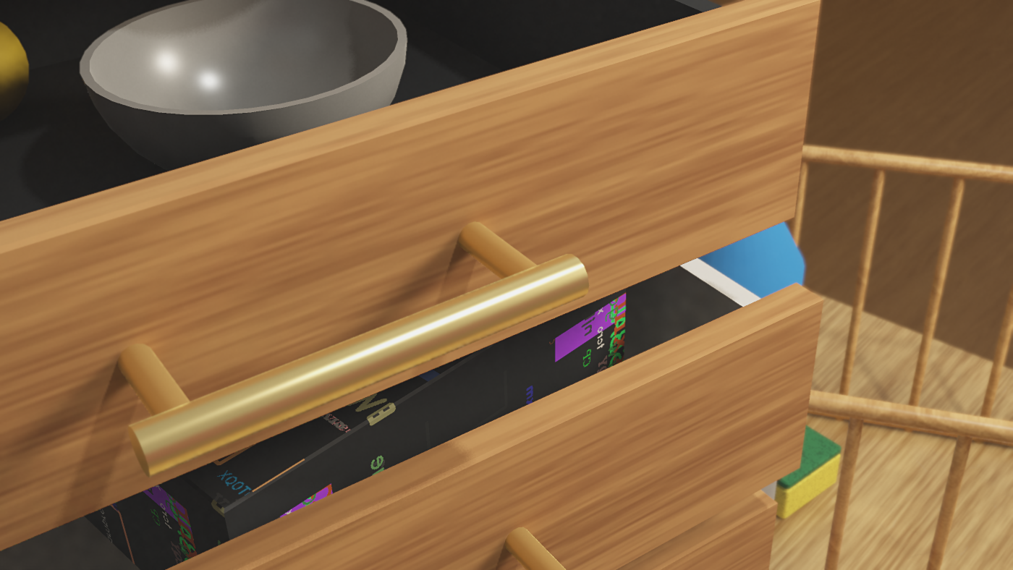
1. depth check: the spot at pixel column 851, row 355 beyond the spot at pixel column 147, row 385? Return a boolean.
True
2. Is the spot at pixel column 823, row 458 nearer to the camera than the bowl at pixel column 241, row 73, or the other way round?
Looks like the bowl at pixel column 241, row 73.
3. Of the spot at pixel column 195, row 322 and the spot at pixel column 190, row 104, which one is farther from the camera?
The spot at pixel column 190, row 104 is further away.
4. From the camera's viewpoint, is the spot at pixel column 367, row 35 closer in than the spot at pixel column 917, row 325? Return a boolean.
True
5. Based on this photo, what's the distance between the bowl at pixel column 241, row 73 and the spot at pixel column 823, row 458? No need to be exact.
I'd say 52cm.
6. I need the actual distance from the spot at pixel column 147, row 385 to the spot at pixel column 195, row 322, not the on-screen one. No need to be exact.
Somewhere around 2cm.
